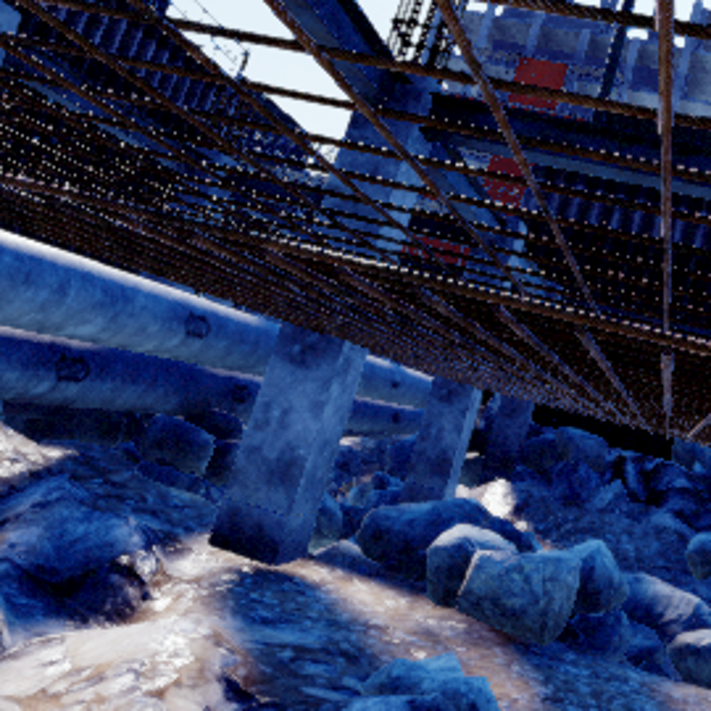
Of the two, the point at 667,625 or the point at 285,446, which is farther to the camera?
the point at 667,625

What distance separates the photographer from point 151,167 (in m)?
4.68

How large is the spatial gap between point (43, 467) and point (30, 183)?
251 inches

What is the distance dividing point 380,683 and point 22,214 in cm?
276

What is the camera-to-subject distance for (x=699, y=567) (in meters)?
11.9

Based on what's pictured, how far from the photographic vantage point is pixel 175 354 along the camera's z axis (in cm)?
919

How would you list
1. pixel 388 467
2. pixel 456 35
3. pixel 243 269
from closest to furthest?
pixel 456 35, pixel 243 269, pixel 388 467

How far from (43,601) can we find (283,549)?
1.79 m

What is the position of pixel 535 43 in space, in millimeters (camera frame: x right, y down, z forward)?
(14009, -24523, 61848)

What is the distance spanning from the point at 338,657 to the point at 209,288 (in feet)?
7.47

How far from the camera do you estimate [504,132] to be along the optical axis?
2.26 metres

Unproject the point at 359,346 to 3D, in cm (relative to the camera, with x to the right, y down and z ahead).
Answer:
(10, -13, 776)

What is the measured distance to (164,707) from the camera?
14.6 ft

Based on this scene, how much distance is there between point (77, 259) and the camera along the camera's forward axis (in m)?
7.62

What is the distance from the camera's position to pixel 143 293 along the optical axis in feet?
27.3

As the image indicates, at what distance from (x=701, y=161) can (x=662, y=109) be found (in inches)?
222

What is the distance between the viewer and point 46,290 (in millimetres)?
7148

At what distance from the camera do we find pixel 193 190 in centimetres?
507

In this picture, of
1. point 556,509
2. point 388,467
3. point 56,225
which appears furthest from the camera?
point 388,467

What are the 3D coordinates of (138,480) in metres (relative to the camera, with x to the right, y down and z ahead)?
(-1.88, 1.05, 8.80)

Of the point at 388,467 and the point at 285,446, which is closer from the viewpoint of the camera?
the point at 285,446

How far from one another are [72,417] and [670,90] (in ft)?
31.5

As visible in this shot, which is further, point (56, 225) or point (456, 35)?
point (56, 225)
